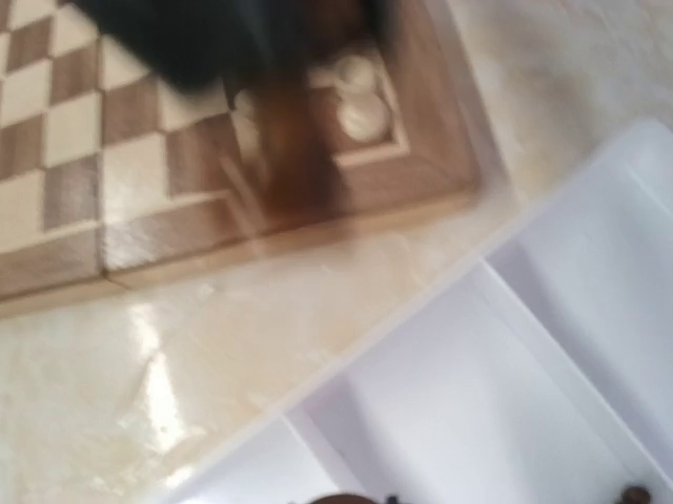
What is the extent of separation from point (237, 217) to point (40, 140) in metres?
0.106

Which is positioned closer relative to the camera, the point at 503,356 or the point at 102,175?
the point at 503,356

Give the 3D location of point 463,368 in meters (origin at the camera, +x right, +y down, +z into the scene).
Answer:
(0.048, 0.042, 0.188)

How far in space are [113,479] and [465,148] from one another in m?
0.188

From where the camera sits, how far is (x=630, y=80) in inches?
8.30

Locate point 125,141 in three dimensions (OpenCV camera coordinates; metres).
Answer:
(-0.085, -0.046, 0.211)

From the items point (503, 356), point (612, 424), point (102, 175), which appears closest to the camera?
point (612, 424)

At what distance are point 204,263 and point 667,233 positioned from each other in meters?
0.180

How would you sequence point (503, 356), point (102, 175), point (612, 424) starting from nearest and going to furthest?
point (612, 424) < point (503, 356) < point (102, 175)

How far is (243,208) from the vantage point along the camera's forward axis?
194 mm

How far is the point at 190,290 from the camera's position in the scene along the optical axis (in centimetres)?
21.5

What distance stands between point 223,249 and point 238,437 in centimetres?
7.2

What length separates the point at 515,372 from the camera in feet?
0.606

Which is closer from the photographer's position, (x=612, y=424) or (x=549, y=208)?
(x=612, y=424)

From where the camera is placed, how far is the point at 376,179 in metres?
0.189

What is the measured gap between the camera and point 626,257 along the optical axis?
7.45 inches

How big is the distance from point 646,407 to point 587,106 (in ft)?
0.407

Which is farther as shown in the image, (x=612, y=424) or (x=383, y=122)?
(x=383, y=122)

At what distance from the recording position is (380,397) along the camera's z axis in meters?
0.190

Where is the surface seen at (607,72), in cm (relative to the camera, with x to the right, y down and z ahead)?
(12.1, -7.9, 21.3)

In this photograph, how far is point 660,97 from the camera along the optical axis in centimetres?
20.6

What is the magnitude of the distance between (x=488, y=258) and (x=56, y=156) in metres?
0.184

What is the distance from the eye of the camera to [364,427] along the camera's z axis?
188 millimetres
